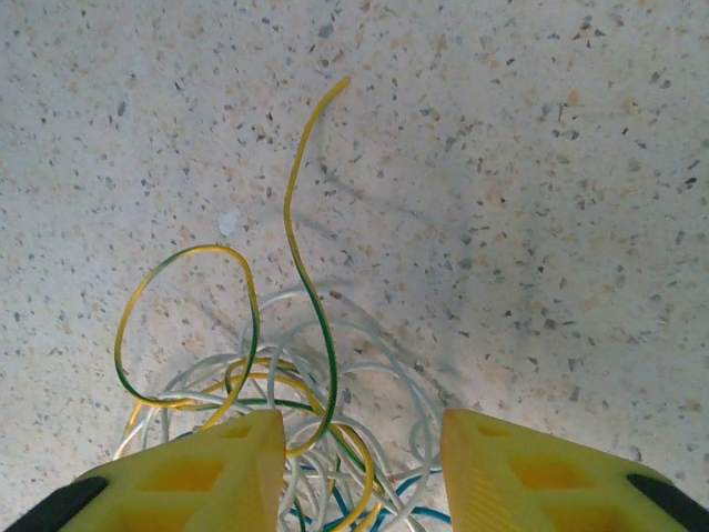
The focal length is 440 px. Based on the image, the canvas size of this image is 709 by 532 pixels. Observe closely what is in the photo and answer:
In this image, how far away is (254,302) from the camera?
0.498 feet

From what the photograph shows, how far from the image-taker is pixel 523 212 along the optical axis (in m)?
0.123

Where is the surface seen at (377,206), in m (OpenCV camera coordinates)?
(0.007, -0.019, 0.136)

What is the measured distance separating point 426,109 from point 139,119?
108mm

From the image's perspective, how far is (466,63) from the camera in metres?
0.126

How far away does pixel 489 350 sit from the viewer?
0.422 feet

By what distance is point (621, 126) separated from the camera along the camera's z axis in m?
0.114

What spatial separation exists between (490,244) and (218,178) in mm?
95

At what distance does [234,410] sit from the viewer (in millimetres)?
158

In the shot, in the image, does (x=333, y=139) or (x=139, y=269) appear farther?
(x=139, y=269)

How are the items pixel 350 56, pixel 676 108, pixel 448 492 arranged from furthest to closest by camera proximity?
pixel 350 56, pixel 676 108, pixel 448 492

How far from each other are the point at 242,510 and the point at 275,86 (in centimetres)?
12.6

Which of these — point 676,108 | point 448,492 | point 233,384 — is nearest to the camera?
point 448,492

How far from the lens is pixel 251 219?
0.151 metres

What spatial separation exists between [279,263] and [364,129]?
52mm

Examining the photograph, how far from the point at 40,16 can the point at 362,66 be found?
140 mm

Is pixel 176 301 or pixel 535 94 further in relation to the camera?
pixel 176 301

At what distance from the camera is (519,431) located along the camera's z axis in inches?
3.06

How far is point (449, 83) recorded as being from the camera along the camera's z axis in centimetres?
12.7

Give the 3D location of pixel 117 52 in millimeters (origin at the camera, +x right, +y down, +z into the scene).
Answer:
(-90, -81, 164)

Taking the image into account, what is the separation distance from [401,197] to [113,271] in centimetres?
11.9

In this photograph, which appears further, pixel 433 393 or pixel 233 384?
pixel 233 384

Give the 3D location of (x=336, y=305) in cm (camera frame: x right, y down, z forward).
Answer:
(-0.6, 1.3, 14.3)
